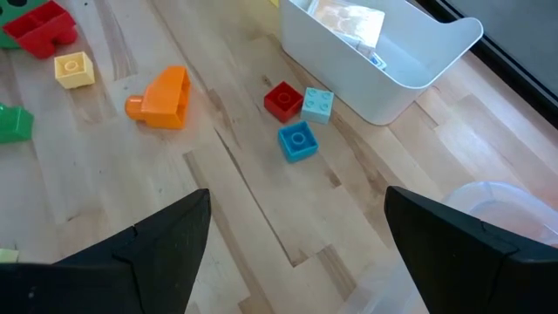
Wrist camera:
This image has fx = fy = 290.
1. If a cloth were dragged sideways across the view toward the left, which would be the final one it met, the red block at (44, 29) or the light blue block at (318, 98)?
The red block
2. Which object has less sideways clearance from the picture's right border, the light blue block at (318, 98) or the red block at (44, 29)?
The light blue block
